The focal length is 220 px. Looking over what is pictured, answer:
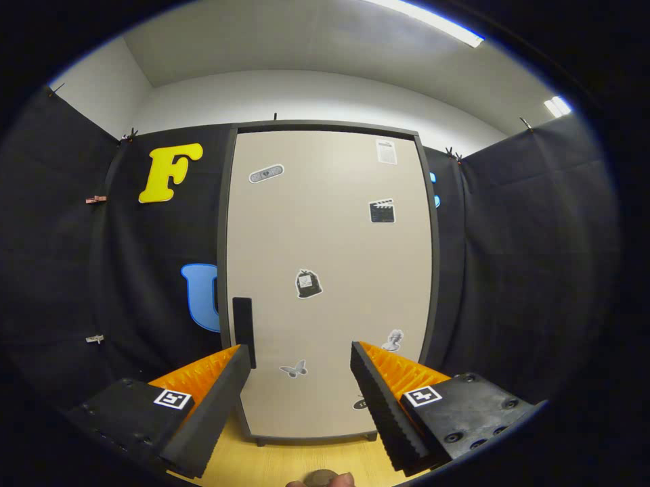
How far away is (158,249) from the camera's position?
753mm

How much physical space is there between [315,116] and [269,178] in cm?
101.8

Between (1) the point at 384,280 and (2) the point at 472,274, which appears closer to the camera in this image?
(1) the point at 384,280

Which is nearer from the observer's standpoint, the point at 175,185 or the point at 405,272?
the point at 405,272

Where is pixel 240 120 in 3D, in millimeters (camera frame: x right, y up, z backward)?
(-442, 793, -980)

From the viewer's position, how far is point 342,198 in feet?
1.23

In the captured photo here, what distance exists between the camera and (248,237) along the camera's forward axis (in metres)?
0.35

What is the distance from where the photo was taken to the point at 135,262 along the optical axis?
70.6 cm

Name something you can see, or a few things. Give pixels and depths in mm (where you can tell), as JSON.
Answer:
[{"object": "person", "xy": [322, 479]}, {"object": "tall shoe cabinet", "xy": [329, 270], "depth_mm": 363}, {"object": "black vertical handle", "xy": [244, 331], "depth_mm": 330}]

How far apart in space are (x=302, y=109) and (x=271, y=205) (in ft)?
3.62

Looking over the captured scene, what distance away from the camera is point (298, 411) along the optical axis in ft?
1.12

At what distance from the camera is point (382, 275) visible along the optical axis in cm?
37.4

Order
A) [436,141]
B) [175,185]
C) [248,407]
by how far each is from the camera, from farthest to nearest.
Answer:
[436,141] → [175,185] → [248,407]

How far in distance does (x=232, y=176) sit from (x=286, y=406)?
1.772ft

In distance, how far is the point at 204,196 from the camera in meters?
0.84

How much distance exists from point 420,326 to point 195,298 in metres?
0.76

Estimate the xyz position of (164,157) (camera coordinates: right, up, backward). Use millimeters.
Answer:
(-780, 510, -817)

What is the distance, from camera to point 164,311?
0.70m
